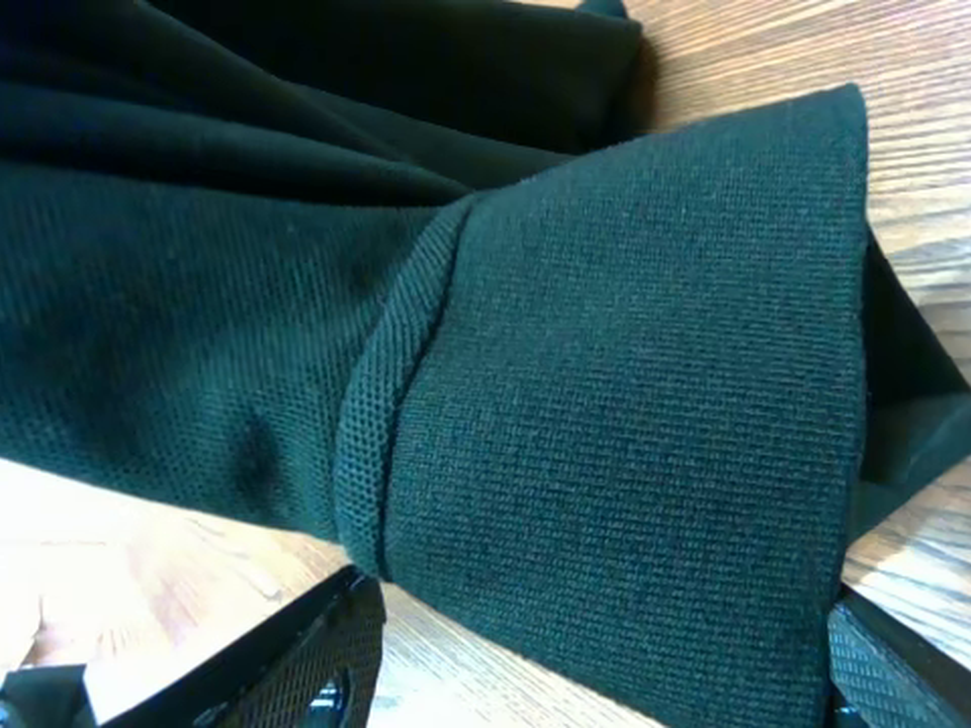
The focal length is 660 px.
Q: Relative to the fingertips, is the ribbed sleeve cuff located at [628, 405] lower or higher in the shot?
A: higher
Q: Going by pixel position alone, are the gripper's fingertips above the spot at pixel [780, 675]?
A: yes
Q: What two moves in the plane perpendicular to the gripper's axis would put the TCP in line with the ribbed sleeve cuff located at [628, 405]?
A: right 0.006 meters, up 0.029 meters
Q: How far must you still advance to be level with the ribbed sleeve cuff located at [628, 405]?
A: 0.006 meters
